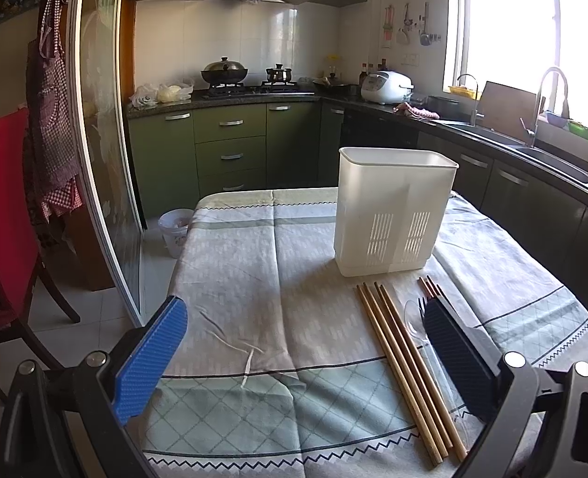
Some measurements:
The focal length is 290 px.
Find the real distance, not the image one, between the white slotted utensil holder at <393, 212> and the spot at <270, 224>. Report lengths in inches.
8.9 in.
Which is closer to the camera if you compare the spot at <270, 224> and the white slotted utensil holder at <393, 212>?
The white slotted utensil holder at <393, 212>.
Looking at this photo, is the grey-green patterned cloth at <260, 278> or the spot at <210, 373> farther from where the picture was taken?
The grey-green patterned cloth at <260, 278>.
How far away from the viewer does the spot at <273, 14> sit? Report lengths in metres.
1.770 m.
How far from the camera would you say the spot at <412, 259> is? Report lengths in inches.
14.5 in.
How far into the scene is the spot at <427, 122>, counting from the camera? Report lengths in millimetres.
1094 mm.
